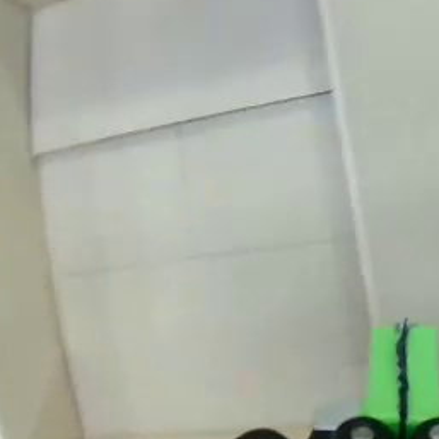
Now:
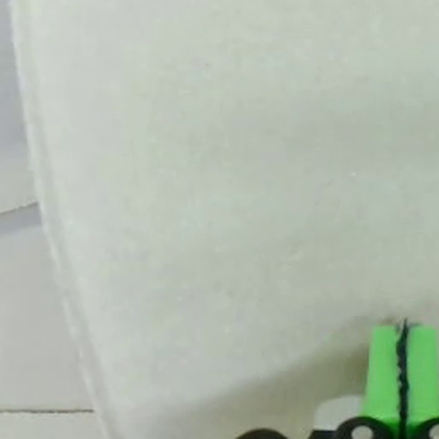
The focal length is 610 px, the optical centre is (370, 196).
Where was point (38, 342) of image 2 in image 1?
[221, 205]
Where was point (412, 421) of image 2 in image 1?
on the gripper
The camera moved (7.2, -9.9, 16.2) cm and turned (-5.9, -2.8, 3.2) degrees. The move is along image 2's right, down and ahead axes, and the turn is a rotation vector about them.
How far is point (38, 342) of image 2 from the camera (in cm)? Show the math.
In image 1: (221, 205)
Lens distortion: too large to triangulate
Depth ~ 24.9 cm
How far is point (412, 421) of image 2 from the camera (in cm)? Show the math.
In image 1: it moves with the camera, so can't triangulate
Depth ~ 10.9 cm
